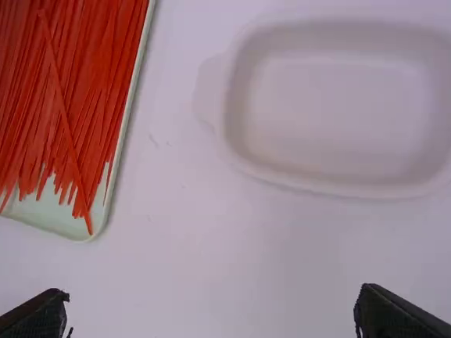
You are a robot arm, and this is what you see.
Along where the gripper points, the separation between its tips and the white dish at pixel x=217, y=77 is 216 millimetres.
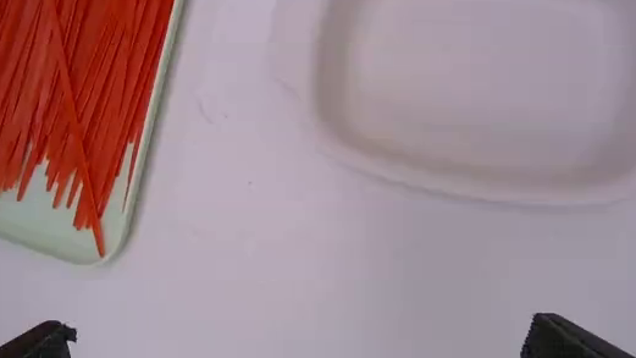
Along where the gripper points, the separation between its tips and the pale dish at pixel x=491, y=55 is 216 millimetres.
